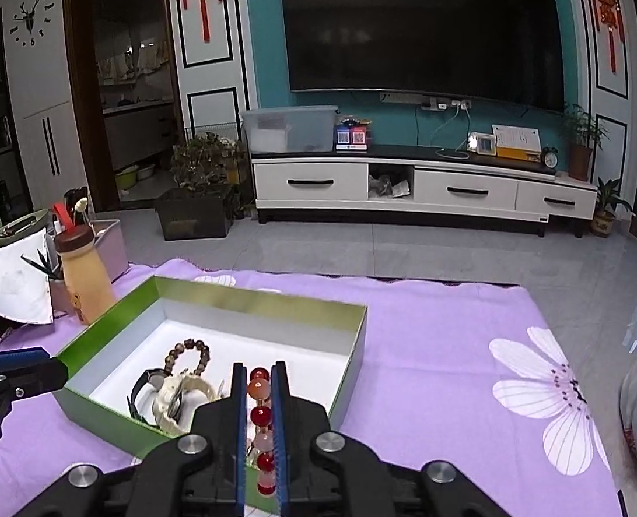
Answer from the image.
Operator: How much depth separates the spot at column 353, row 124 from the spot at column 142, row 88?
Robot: roughly 1.68 m
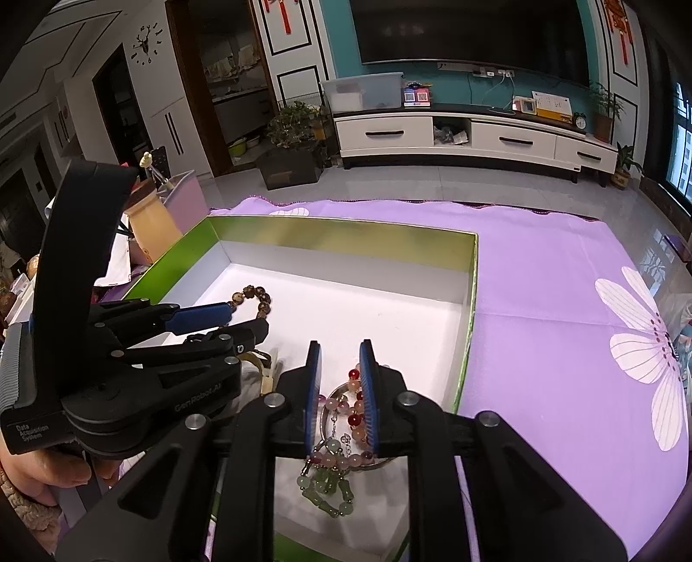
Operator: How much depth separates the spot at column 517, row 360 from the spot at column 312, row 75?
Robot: roughly 1.32 m
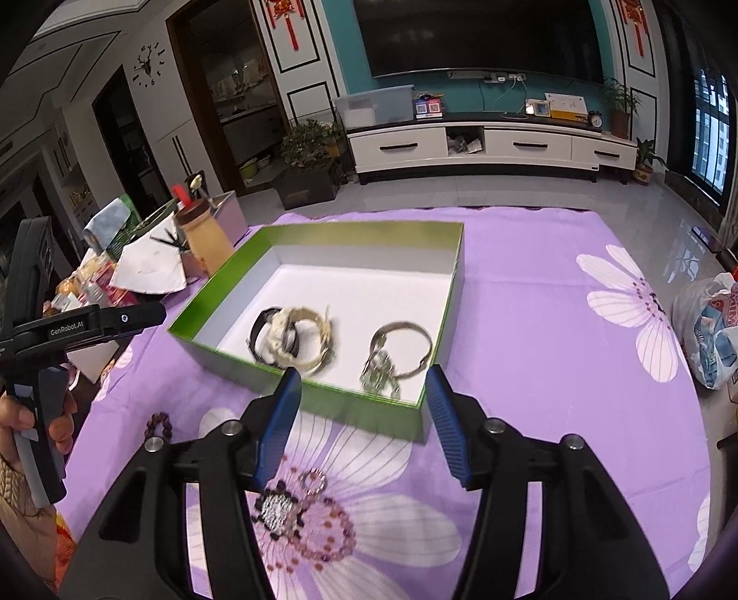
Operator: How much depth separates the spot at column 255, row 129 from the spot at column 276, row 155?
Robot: roughly 0.45 m
